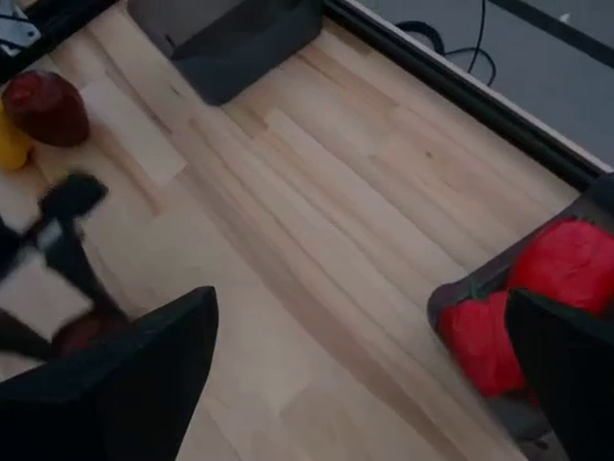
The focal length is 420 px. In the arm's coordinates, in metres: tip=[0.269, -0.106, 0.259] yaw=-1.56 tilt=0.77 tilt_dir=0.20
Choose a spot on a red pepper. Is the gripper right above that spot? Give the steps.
Red pepper: at (569, 266)
Where the gripper would land: (395, 374)
Error right in the image ≈ 0.130 m
Error up in the image ≈ 0.068 m
Image right, in the arm's axes = (cos(yaw), sin(yaw)) = (cos(-1.56), sin(-1.56)) = (0.011, -1.000)
Image up, in the arm's axes = (-sin(yaw), cos(yaw)) = (1.000, 0.011)
Move = error right × image right + error up × image up = 0.130 × (0.011, -1.000) + 0.068 × (1.000, 0.011) = (0.069, -0.129) m
New position = tip + move = (0.269, -0.106) + (0.069, -0.129) = (0.338, -0.235) m
Length of the move = √(0.069² + (-0.129)²) = 0.146 m
Lined up (within 0.02 m)? 0.146 ≥ 0.02, so no
